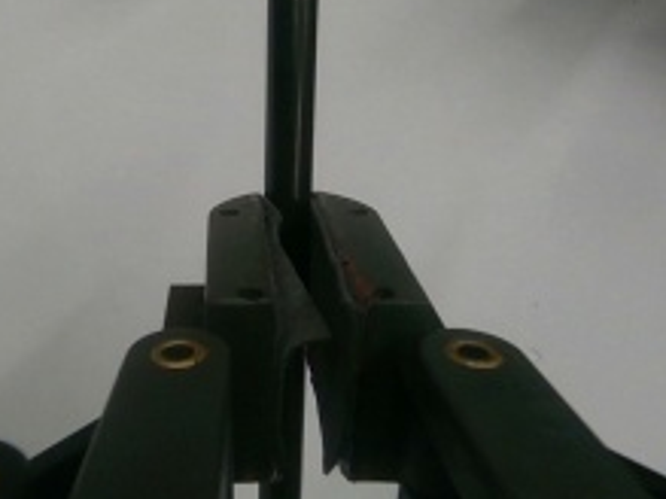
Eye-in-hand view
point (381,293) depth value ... 8.3 centimetres.
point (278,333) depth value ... 7.8 centimetres.
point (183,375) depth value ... 6.8 centimetres.
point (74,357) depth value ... 16.9 centimetres.
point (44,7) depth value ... 22.4 centimetres.
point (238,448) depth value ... 7.7 centimetres.
